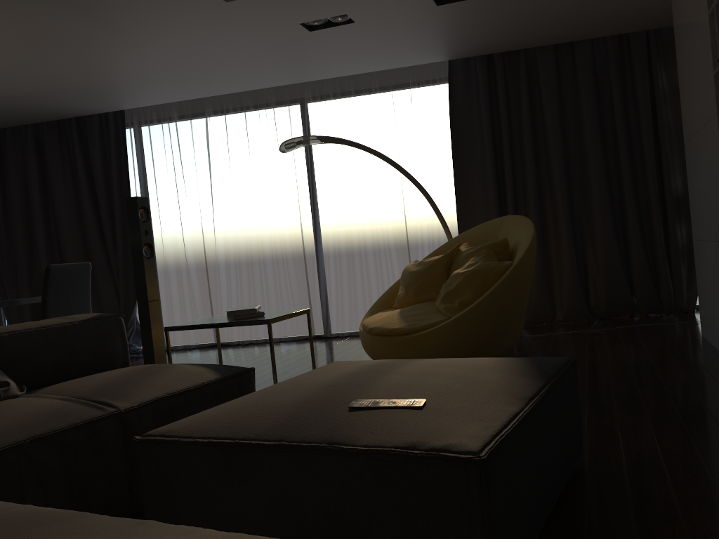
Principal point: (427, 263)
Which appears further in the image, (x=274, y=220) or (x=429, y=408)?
(x=274, y=220)

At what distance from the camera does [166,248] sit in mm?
6589

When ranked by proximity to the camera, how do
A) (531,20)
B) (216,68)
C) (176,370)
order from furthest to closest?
(216,68) → (531,20) → (176,370)

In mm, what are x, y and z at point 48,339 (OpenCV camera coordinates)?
(-1653, 331, 2691)

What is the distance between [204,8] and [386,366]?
3007 mm

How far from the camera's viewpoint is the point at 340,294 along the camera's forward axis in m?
6.32

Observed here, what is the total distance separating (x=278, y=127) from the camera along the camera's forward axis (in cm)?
636

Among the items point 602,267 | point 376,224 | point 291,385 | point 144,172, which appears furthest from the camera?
point 144,172

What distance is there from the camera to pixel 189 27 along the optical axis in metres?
4.25

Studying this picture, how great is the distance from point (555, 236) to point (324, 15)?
9.17ft

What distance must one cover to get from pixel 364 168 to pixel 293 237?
103cm

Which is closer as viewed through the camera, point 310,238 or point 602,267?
point 602,267

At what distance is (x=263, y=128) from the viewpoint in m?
6.40

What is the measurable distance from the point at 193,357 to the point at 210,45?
295 cm

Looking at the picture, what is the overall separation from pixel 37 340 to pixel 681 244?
486cm

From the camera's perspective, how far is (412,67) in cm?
618

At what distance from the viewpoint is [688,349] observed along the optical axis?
4.06 metres

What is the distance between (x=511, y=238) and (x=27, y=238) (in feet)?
17.9

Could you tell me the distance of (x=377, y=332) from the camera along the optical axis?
150 inches

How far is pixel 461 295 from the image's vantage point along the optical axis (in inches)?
145

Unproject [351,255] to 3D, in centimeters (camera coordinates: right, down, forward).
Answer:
(-78, -8, 630)

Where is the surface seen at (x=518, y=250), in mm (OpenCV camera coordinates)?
(562, -77, 3808)

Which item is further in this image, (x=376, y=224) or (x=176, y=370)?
(x=376, y=224)
